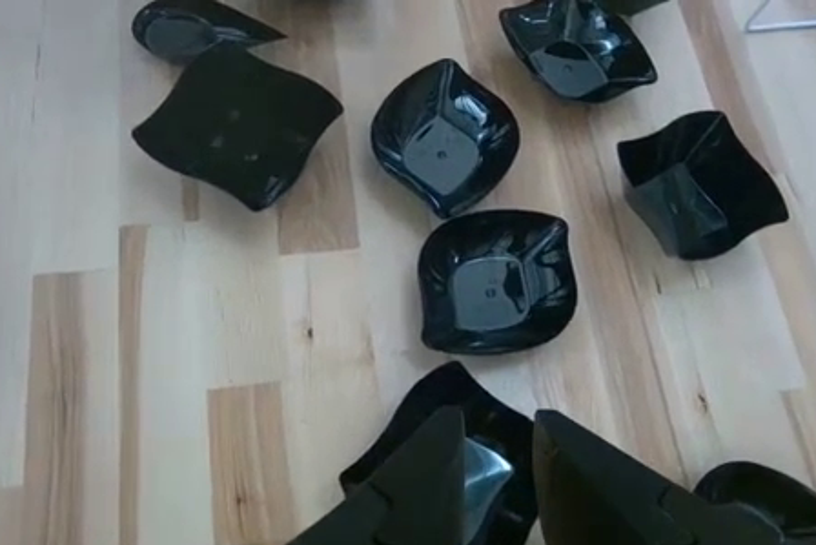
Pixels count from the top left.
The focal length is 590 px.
Operator: Suppose the arm on whichever side of the frame is closer handles the black dish seen at 703,194. Is that the left-side arm?
Robot: no
Operator: If the arm reached for the image centre instead of the black plate seen at 574,42, which way would it need to shift to reach the black plate seen at 574,42, left or right?
Robot: right
